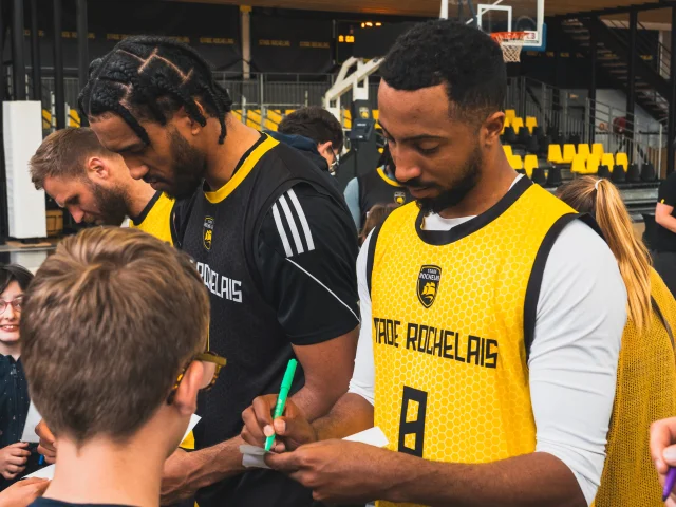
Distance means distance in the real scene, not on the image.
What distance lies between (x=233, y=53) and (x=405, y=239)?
54.6 ft

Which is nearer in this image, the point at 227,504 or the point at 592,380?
the point at 592,380

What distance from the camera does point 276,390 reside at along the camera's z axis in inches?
83.6

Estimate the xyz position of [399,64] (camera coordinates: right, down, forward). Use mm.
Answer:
(117, -358, 1656)

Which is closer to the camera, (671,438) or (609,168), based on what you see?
(671,438)

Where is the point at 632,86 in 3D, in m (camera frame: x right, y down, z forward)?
(6.56, -3.73, 19.45)

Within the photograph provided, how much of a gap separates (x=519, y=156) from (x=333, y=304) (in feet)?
47.3

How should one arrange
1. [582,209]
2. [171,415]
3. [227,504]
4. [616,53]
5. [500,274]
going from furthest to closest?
[616,53] > [582,209] > [227,504] > [500,274] > [171,415]

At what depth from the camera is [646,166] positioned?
16.6 metres

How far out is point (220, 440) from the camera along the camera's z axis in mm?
2217

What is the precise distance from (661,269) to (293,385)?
4281 mm

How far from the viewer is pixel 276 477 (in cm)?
217

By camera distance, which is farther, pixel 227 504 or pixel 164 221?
pixel 164 221

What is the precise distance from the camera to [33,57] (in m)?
11.3

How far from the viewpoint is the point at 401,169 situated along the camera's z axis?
65.7 inches

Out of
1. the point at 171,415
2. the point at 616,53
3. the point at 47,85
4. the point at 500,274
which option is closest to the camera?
the point at 171,415

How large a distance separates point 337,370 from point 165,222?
3.46 feet

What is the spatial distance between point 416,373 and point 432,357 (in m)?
0.05

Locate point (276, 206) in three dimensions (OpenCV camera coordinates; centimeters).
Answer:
(-14, -11, 202)

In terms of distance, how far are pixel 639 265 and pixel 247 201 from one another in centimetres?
109

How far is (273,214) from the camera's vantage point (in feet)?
6.60

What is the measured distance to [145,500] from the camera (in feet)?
4.24

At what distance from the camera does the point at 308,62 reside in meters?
18.8
